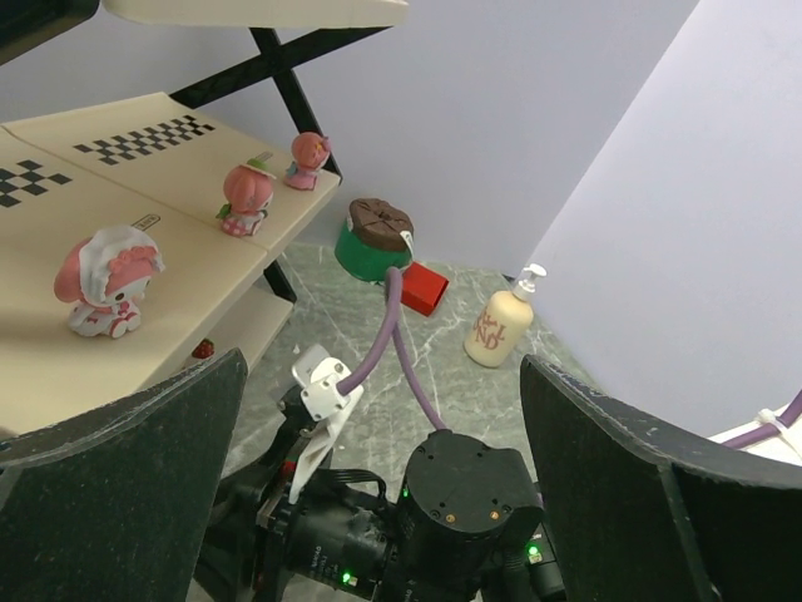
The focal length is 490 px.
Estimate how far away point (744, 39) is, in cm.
81.3
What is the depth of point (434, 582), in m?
0.260
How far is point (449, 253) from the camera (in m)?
1.102
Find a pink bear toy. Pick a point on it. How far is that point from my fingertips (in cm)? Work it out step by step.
Where the fingertips would meet: pixel (379, 362), depth ≈ 14.9 cm
Pink bear toy: pixel (107, 272), depth ≈ 24.8 cm
Forward = object depth - fingertip depth = 24.8 - 14.9 = 9.9 cm
Right of the fingertips ≈ -14.3 cm
Down from the fingertips ≈ -3.4 cm
Straight-line distance = sqrt(forward^2 + right^2 + down^2) = sqrt(9.9^2 + (-14.3)^2 + (-3.4)^2) = 17.7 cm
